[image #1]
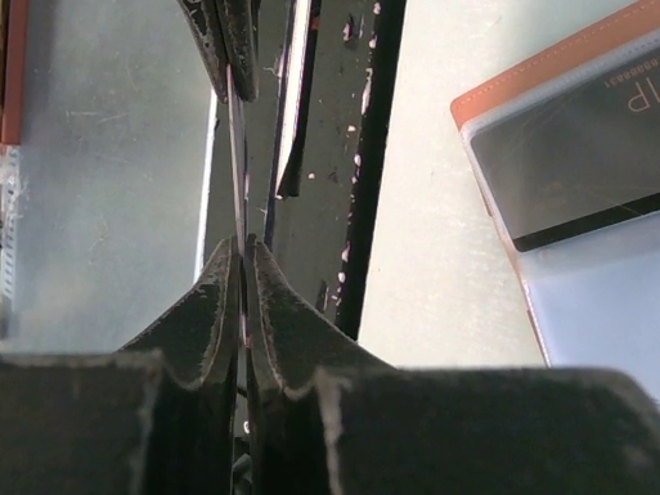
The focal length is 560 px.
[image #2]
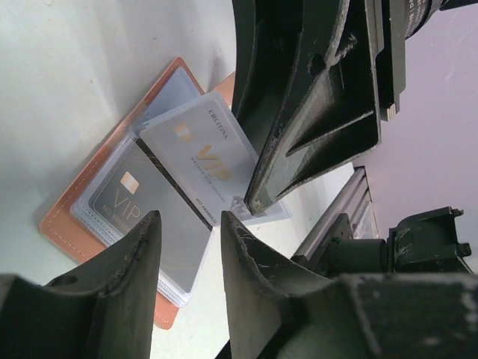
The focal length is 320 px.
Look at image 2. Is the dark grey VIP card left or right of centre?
Left.

